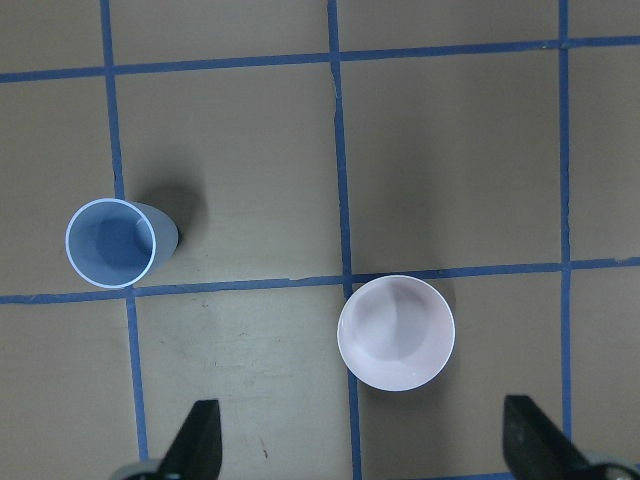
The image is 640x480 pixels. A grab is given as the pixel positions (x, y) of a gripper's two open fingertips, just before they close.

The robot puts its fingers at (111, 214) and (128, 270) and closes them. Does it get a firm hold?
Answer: No

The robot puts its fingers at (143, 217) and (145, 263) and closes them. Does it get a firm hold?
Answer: No

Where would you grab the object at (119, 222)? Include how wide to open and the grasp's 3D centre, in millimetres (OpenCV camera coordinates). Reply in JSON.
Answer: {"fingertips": [[112, 193], [133, 288]], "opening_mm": 90, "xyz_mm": [-186, 0, 432]}

